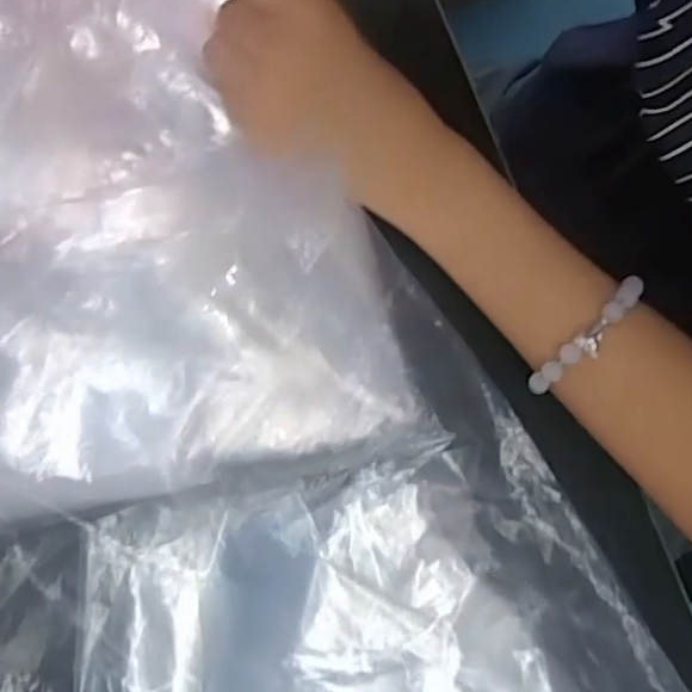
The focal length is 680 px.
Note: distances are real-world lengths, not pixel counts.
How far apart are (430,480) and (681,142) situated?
0.557 ft

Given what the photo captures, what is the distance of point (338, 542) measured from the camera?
287mm

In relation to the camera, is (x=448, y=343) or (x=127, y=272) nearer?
(x=127, y=272)

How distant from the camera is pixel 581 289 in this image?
0.282m

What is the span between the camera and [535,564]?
30.4cm

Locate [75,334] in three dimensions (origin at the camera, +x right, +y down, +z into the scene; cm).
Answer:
(-11.0, -0.5, 27.0)

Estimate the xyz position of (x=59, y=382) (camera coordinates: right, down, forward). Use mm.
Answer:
(-116, 14, 269)

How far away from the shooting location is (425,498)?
29.4 cm

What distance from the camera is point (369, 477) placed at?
0.296m

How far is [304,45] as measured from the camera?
0.830 feet

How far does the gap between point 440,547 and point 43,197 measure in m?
0.222

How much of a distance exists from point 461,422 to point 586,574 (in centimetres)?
8.4

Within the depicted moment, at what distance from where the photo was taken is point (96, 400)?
27.2 cm

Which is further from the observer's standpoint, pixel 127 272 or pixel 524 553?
pixel 524 553

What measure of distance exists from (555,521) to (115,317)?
0.677 feet

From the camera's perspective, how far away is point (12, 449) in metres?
0.264

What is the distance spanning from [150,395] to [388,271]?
11.6 centimetres

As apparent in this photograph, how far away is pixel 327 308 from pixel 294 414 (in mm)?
48

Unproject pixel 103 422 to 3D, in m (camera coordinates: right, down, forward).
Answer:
(-0.098, 0.030, 0.272)

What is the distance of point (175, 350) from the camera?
277 millimetres
